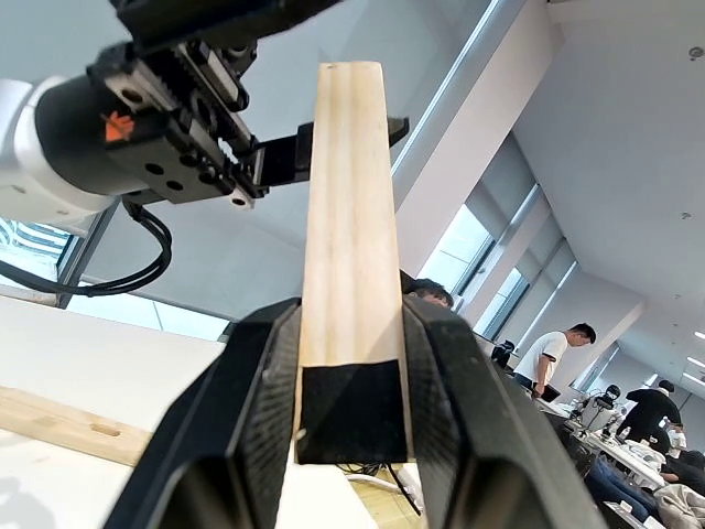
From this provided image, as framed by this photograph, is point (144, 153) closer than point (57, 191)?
Yes

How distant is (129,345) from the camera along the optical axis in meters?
0.547

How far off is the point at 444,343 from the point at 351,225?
6.0cm

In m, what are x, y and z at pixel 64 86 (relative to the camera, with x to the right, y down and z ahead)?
(-0.113, -0.078, 0.129)

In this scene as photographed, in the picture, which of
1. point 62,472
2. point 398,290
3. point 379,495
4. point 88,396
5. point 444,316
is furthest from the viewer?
point 379,495

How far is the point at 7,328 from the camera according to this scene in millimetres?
430

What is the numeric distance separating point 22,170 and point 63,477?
31.3 centimetres

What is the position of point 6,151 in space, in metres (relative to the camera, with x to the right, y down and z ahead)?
(-0.143, -0.055, 0.135)

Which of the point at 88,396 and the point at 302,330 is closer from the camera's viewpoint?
the point at 302,330

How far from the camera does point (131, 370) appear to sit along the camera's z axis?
49.3cm

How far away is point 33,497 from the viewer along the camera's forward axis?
10.90 inches

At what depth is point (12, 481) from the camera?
0.277 meters

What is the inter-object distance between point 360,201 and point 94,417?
0.442m

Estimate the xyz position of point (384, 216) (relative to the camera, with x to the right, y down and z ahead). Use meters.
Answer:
(0.011, -0.024, 0.117)

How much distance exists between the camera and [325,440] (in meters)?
0.084

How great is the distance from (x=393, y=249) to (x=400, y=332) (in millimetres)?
29

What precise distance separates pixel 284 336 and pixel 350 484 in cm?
54.2

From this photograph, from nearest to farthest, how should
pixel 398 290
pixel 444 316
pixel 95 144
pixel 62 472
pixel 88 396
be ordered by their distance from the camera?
pixel 444 316, pixel 398 290, pixel 95 144, pixel 62 472, pixel 88 396

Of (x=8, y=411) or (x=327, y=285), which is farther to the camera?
(x=8, y=411)

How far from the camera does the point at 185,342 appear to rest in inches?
25.48

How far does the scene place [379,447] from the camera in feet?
0.272

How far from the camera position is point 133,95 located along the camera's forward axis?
0.362 feet

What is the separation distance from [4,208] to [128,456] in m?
0.309
